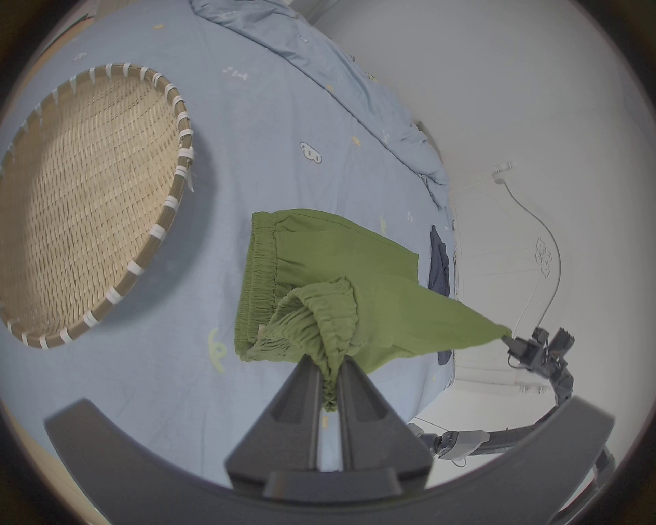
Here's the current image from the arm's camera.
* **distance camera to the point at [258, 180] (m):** 0.230
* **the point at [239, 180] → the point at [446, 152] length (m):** 1.984
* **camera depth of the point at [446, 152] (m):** 1.364
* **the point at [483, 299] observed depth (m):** 0.799
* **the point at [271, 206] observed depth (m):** 0.241
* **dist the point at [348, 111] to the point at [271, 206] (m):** 0.441
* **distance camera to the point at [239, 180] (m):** 0.212
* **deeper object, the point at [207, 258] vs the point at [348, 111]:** point at [348, 111]
